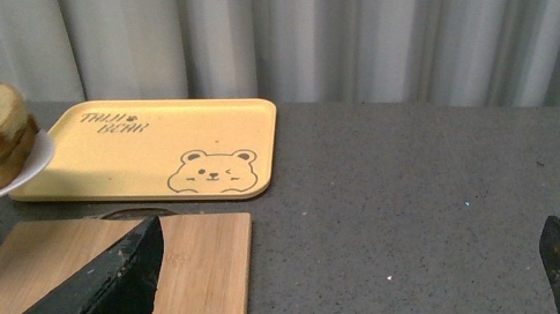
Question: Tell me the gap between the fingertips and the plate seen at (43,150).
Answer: Roughly 390 mm.

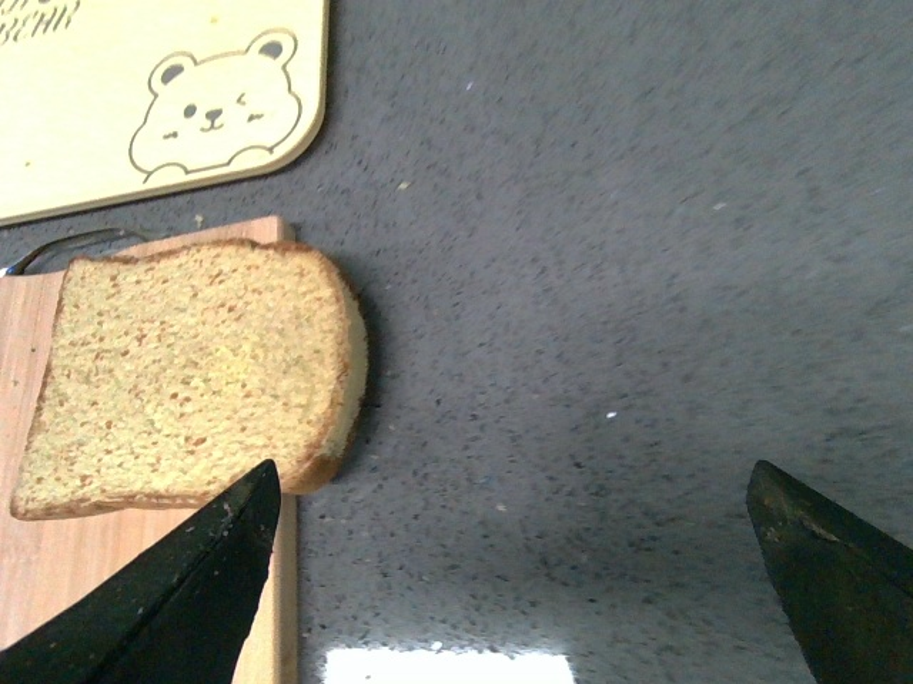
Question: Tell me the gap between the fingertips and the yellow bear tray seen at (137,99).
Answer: Roughly 348 mm.

